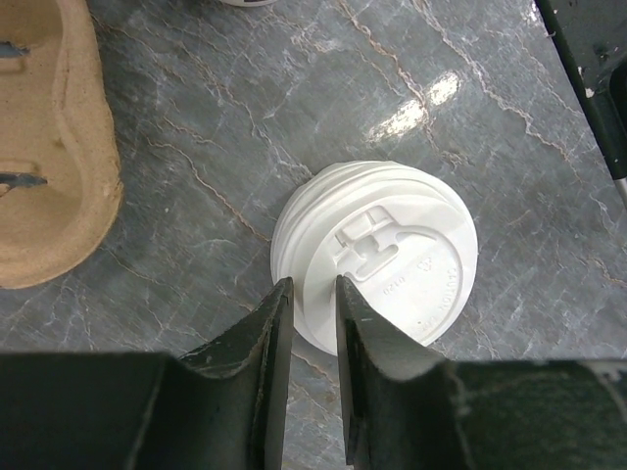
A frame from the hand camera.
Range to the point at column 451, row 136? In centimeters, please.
About 17.4 centimeters.
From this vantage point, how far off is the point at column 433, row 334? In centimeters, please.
About 17.0 centimeters.
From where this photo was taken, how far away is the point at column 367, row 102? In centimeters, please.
About 16.4 centimeters.
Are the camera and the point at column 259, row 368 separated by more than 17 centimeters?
No.
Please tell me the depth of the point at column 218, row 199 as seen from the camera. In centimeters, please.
About 16.5 centimeters.
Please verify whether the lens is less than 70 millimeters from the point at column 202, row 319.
No.
